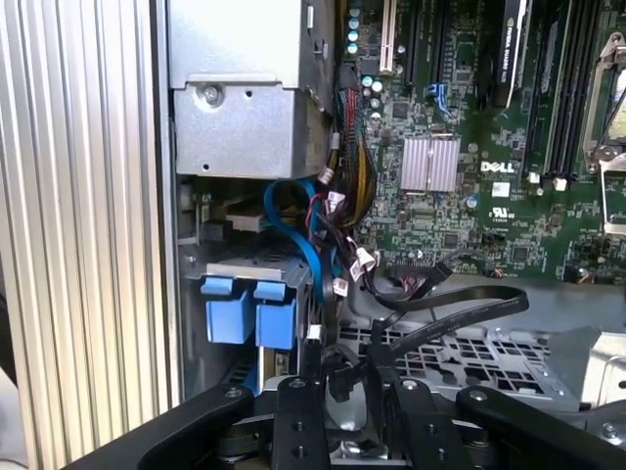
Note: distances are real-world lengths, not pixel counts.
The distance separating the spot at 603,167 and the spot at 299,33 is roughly 26 cm.
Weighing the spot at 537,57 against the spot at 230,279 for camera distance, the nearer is the spot at 230,279.
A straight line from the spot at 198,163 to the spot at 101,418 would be 39 cm long.
